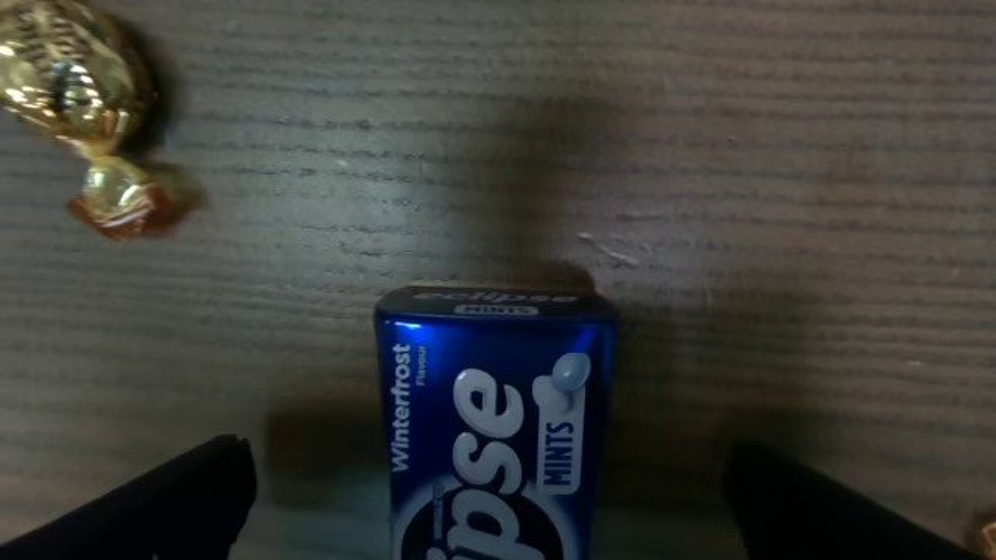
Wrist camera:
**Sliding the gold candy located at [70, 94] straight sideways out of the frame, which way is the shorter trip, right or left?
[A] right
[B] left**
B

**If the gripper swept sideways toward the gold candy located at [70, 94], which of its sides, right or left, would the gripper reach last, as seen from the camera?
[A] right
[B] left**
B

